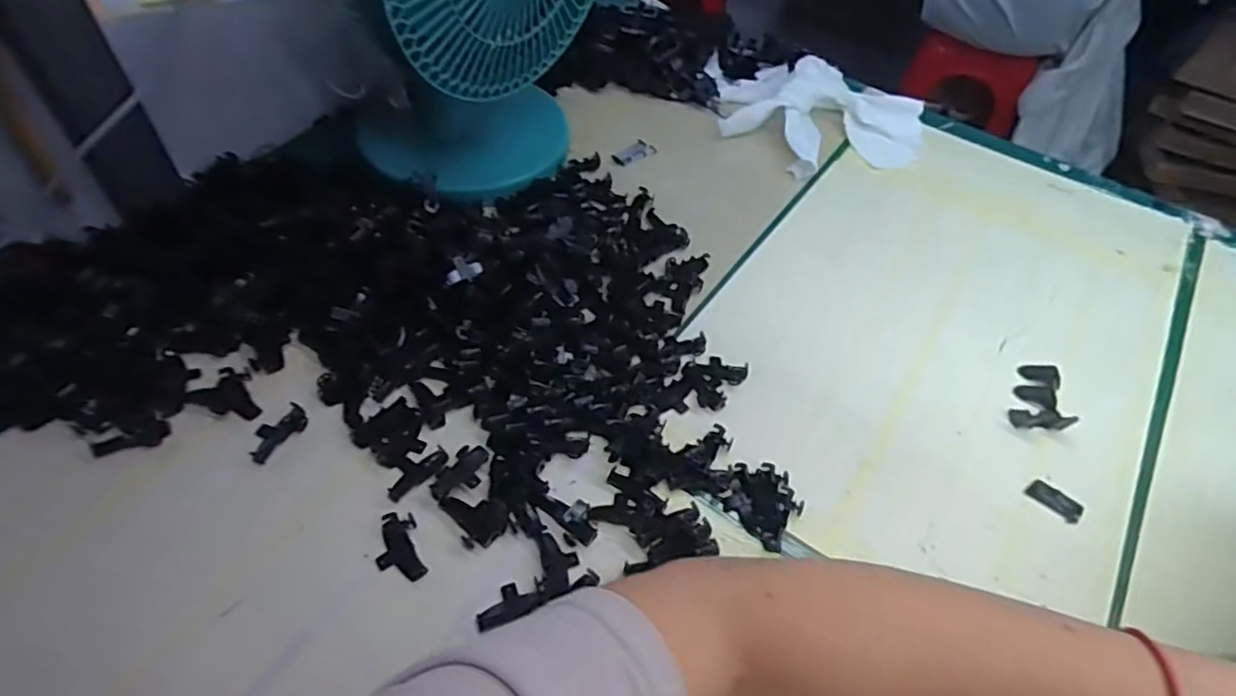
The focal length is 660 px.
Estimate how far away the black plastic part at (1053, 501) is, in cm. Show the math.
Opposite edges: (1029, 483), (1081, 517)
Real span: about 4.1 cm
Span in pixels = sqrt((1081 - 1029)^2 + (517 - 483)^2) = 62 px
Depth = focal length * real span / span in pixels = 660 * 4.1 / 62 = 43.6 cm
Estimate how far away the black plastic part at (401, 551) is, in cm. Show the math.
Opposite edges: (407, 513), (407, 579)
Real span: about 3.9 cm
Span in pixels = 579 - 513 = 66 px
Depth = focal length * real span / span in pixels = 660 * 3.9 / 66 = 39.0 cm
